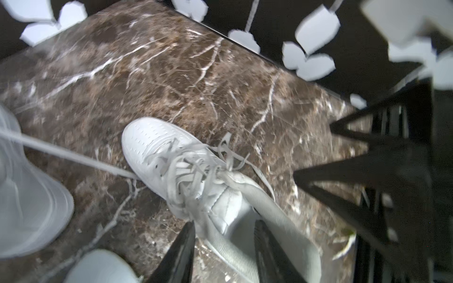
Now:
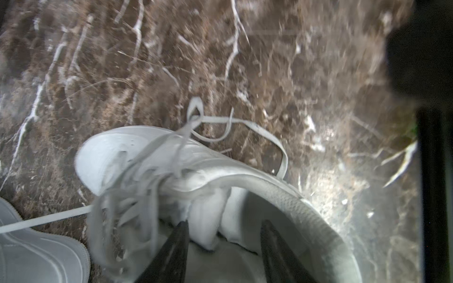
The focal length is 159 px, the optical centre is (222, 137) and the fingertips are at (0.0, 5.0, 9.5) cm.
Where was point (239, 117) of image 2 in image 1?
[250, 162]
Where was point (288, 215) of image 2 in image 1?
[282, 228]
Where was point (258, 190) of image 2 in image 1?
[267, 205]
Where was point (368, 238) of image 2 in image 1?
out of view
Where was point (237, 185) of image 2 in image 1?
[250, 199]
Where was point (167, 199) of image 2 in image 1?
[217, 180]
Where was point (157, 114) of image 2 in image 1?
[193, 128]
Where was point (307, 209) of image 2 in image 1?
[296, 228]
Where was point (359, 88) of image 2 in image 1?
[329, 184]
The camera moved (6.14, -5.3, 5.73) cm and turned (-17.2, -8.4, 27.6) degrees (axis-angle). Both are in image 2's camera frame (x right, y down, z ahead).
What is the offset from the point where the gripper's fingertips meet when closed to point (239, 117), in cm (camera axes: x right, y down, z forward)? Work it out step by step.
Same point in image 1: (250, 162)
Lens distortion: small
Without the rotation = (250, 162) rotated by (17.2, 8.4, -27.6) degrees = (272, 93)
Parallax in x = 272 − 239 = 33 px
Pixels from centre = 272 − 222 = 50 px
Depth = (focal length × move right − pixels from centre × move ahead) / parallax = (159 × 6.14 − 50 × 5.73) / 33 = (976.26 − 286.5) / 33 = 689.76 / 33 = 20.9 cm
Right of the camera ≈ 2.2 cm
Down from the camera ≈ -2.4 cm
Offset = (right, down, depth) − fingertips = (2.2, -2.4, 20.9) − (0.0, 5.0, 9.5) = (2.2, -7.4, 11.4) cm
Between the fingers? no
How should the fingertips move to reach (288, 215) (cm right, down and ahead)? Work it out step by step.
Same point in image 1: (282, 228)
Lens distortion: small
Without the rotation = (282, 228) rotated by (17.2, 8.4, -27.6) degrees = (328, 137)
Parallax in y = 137 − 215 = -78 px
Pixels from centre = 137 − 137 = 0 px
Depth = (focal length × move down − pixels from centre × move ahead) / parallax = (159 × (-5.3) − 0 × 5.73) / (-78) = (-842.7 − 0) / (-78) = -842.7 / (-78) = 10.8 cm
Right of the camera ≈ 4.5 cm
Down from the camera ≈ 5.0 cm
Offset = (right, down, depth) − fingertips = (4.5, 5.0, 10.8) − (0.0, 5.0, 9.5) = (4.5, 0.0, 1.3) cm
Between the fingers? maybe
